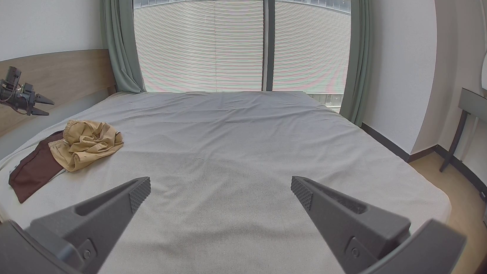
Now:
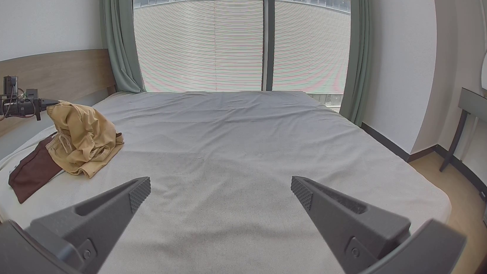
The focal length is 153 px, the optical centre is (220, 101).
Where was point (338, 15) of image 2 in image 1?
[338, 15]
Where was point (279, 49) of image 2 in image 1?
[279, 49]
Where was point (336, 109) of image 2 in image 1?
[337, 109]
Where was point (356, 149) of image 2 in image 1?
[356, 150]
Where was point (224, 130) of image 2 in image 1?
[224, 130]
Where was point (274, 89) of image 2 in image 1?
[275, 89]
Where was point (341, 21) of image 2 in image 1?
[341, 21]
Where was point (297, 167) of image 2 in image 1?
[297, 167]
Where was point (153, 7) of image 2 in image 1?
[153, 7]
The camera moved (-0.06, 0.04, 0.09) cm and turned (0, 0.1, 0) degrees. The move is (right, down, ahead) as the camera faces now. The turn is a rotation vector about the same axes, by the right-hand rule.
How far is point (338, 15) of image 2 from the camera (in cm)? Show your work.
In image 1: (338, 15)
Lens distortion: too large to triangulate
Estimated depth ≈ 122.2 cm
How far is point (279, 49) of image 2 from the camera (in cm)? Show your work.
In image 1: (279, 49)
Lens distortion: too large to triangulate
Estimated depth ≈ 136.9 cm
